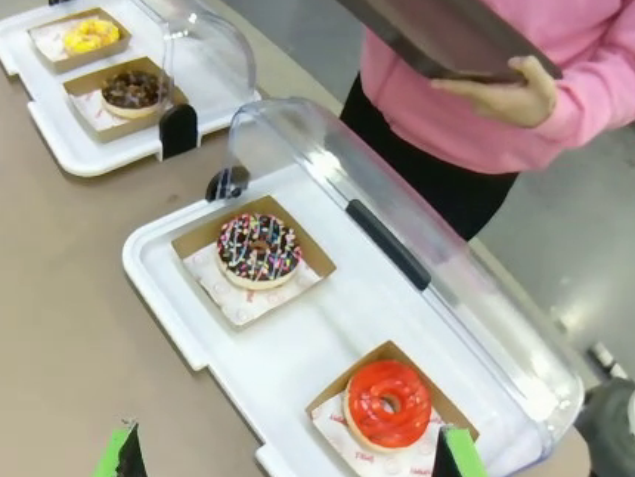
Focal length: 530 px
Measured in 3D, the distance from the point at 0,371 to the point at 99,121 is 14.9 inches.
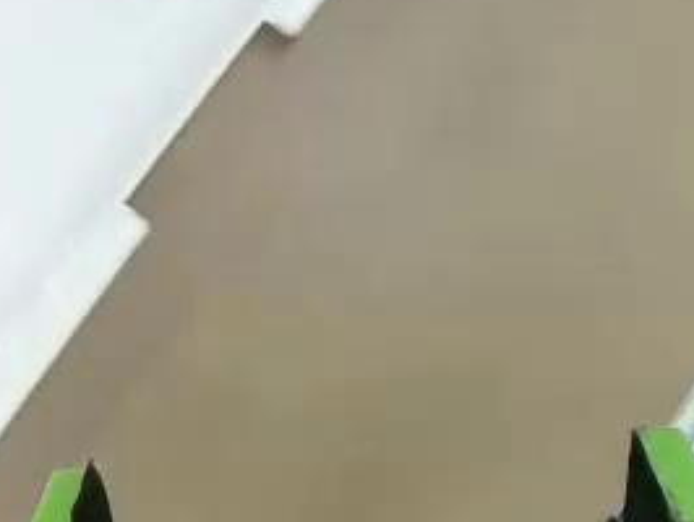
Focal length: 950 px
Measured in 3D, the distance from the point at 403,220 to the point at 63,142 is 6.1 inches.
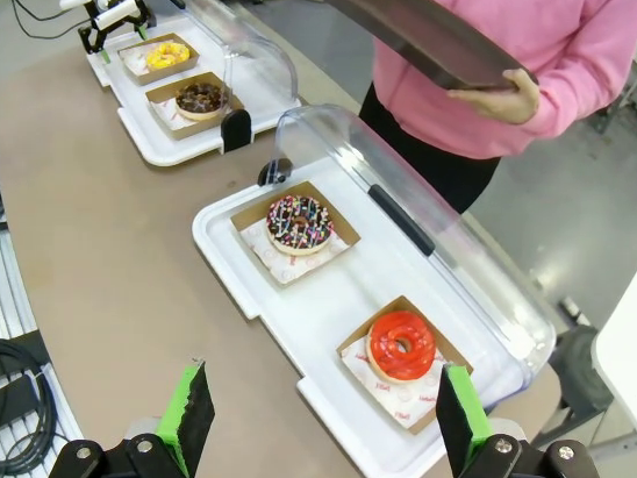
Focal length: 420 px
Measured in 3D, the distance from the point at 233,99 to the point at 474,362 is 23.8 inches.
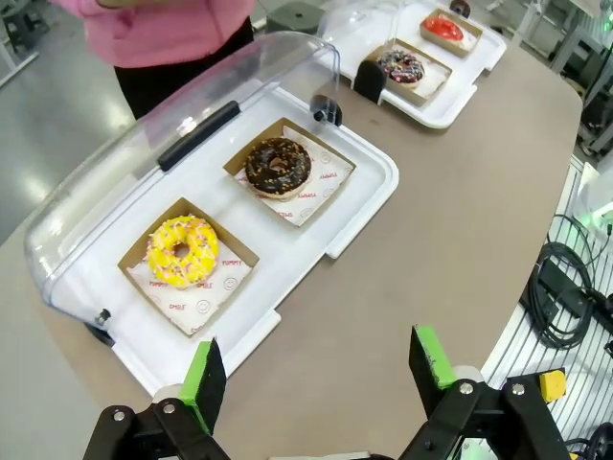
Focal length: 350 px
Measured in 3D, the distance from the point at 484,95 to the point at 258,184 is 20.1 inches.
